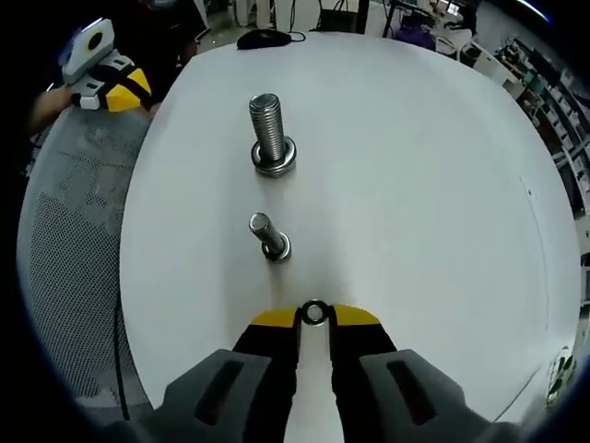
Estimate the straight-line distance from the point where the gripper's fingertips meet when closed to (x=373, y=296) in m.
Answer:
0.037

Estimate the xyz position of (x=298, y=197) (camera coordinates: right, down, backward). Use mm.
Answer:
(-6, -18, -152)

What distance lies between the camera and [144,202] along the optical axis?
15.5 centimetres

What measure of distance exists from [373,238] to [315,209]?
0.162 feet

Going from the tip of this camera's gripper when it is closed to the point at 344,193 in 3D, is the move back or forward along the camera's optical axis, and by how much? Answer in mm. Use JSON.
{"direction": "forward", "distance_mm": 25}

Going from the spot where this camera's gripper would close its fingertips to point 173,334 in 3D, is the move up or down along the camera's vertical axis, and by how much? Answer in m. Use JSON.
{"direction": "down", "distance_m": 0.040}

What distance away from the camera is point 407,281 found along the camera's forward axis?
0.425 ft

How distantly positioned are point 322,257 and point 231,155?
124 mm

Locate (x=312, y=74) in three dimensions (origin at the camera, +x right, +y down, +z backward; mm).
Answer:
(8, -205, -217)

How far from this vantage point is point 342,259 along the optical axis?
0.136 m

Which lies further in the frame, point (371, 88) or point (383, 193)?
point (371, 88)

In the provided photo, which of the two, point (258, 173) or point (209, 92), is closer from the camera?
point (258, 173)

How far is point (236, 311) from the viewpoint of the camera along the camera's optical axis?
0.124m

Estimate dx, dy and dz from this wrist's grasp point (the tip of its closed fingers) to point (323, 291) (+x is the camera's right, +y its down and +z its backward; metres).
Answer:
(0.001, -0.007, -0.001)

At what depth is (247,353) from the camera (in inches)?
2.41

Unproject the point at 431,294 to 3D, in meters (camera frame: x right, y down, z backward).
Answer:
(0.101, 0.059, -0.125)

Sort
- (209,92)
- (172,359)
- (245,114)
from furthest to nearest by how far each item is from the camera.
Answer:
1. (209,92)
2. (245,114)
3. (172,359)

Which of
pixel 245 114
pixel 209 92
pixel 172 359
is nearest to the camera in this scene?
pixel 172 359

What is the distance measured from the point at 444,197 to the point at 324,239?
125 mm

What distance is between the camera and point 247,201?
0.152 metres

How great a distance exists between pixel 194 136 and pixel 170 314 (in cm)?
18.6

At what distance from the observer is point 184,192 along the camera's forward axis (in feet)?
0.512

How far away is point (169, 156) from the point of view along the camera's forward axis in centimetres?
17.3

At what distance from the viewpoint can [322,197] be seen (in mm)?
152

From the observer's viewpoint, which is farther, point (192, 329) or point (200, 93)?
point (200, 93)

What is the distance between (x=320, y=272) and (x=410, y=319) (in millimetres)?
81

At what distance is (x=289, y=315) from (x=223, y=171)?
0.134 meters
